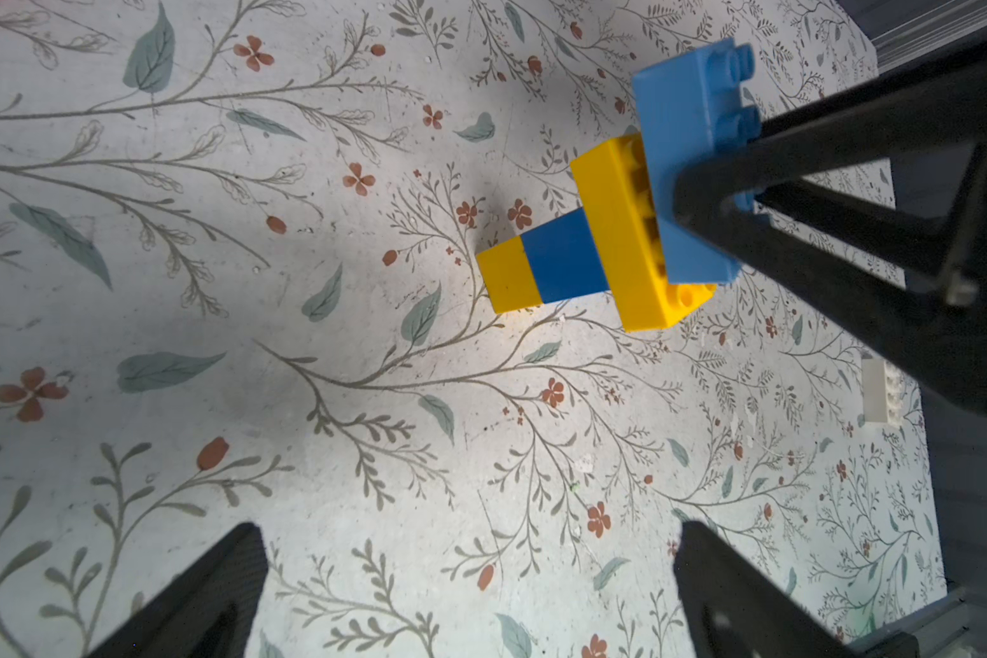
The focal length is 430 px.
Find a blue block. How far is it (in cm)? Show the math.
Position in the image: (559, 245)
Opposite edges: (551, 221), (575, 296)
Span in the image = √((575 - 551)² + (296 - 221)²) = 79 px
True span ≈ 3.1 cm
Distance = focal length × true span / span in the image = 430 × 3.1 / 79 = 16.9 cm
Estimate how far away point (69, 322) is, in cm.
13.9
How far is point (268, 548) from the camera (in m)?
0.160
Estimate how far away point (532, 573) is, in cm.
21.7
